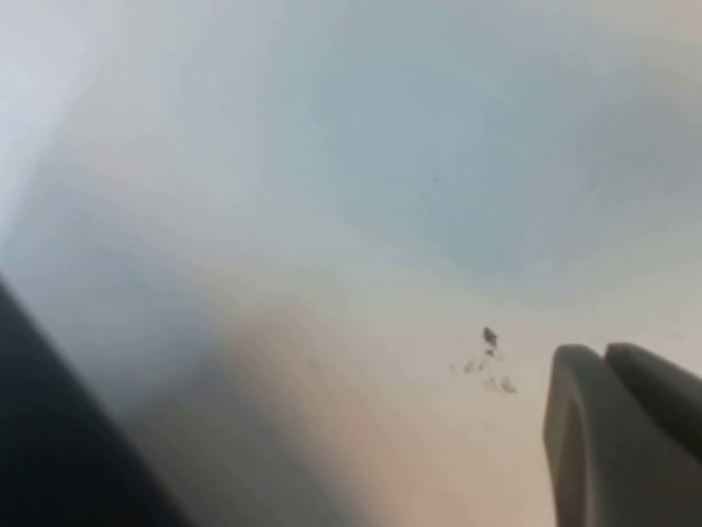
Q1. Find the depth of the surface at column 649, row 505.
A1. 69 mm

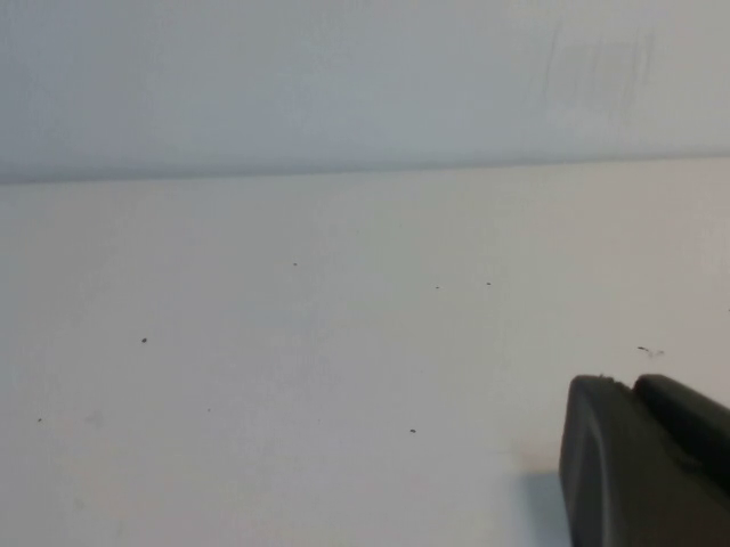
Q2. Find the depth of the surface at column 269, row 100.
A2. 700 mm

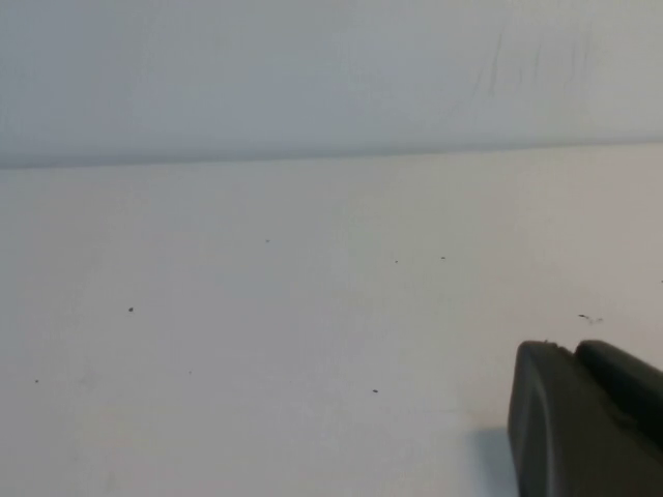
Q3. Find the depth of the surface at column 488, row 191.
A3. 639 mm

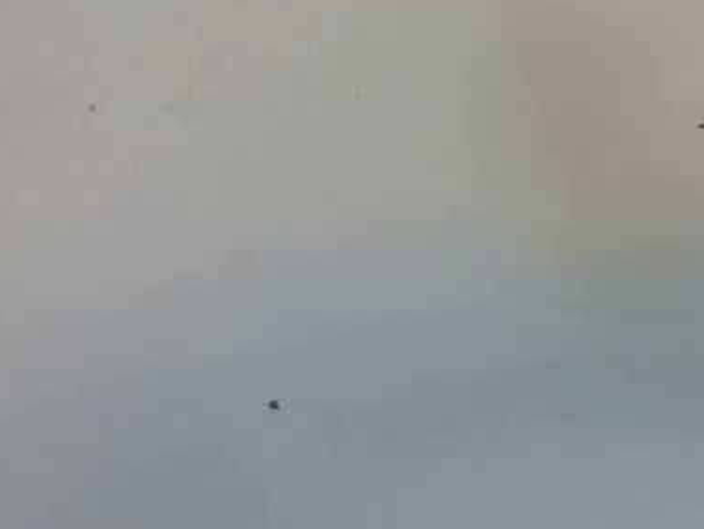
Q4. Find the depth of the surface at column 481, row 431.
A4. 257 mm

